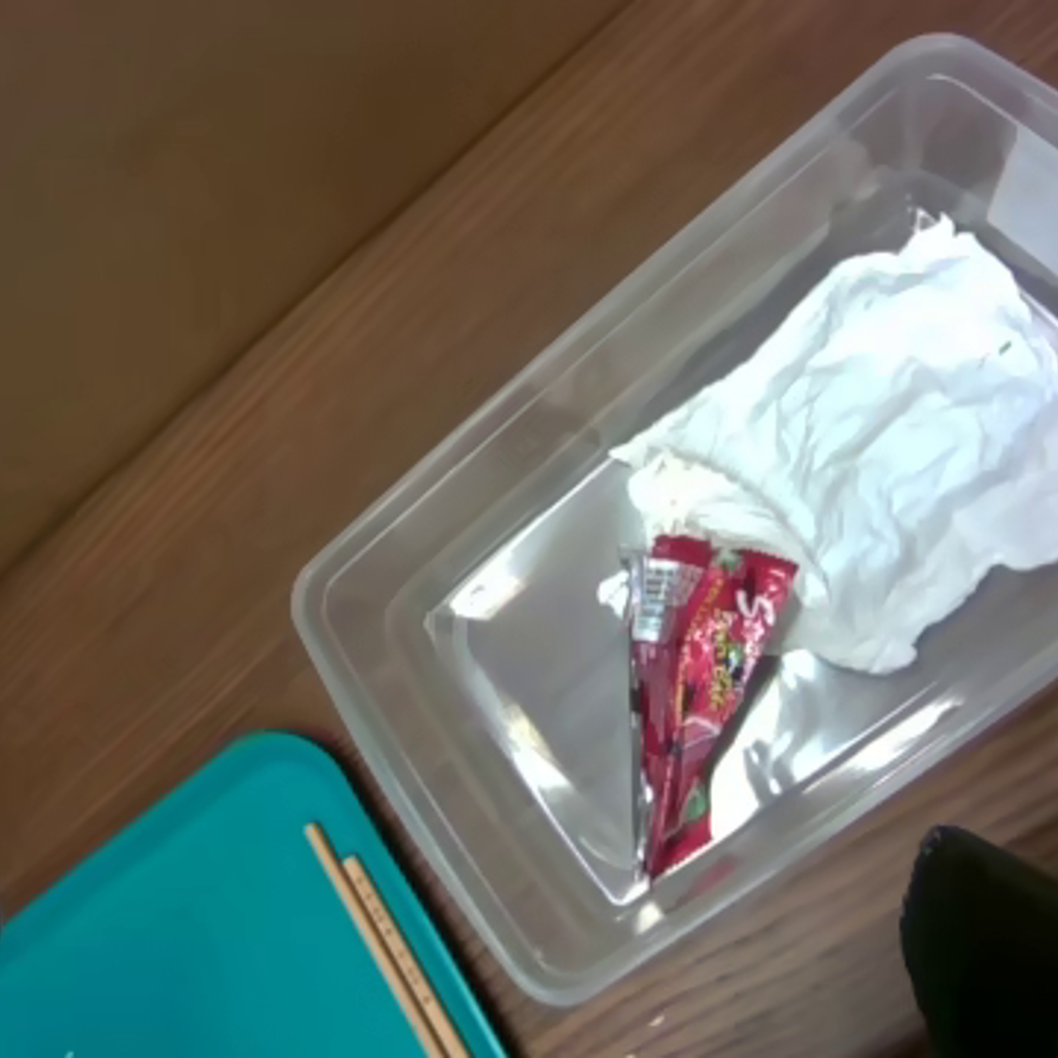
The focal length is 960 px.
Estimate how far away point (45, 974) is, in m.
0.514
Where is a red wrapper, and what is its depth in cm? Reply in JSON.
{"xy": [695, 683], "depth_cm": 36.0}
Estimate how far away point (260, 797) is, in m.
0.482
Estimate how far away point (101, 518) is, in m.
0.565
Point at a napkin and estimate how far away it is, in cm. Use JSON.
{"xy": [909, 474], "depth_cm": 36.7}
